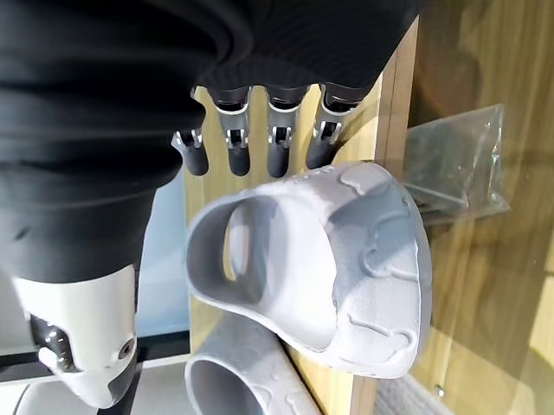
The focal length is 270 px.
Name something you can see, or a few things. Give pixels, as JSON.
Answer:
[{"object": "clear plastic bag", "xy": [450, 156]}]

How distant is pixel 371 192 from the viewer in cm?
10.2

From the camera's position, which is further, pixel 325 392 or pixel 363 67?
pixel 325 392

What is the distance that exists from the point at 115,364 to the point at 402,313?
0.09 metres

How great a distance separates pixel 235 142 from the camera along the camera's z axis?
148 mm

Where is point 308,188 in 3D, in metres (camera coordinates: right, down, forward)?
(0.017, -0.012, 0.106)

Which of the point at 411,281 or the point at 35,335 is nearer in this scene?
the point at 35,335

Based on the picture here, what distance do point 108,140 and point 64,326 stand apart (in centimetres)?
4.6

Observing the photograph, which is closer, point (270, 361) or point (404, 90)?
point (404, 90)

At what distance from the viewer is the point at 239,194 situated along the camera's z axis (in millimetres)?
153

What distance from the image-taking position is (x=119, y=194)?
2.15 inches

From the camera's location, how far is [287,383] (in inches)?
7.62

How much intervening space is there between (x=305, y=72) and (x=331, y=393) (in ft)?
0.59

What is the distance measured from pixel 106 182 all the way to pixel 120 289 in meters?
0.03

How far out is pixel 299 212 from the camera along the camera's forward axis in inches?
5.91

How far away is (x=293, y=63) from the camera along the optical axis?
64mm

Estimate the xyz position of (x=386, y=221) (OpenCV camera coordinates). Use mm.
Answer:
(44, 0, 99)

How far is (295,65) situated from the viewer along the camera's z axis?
64 mm
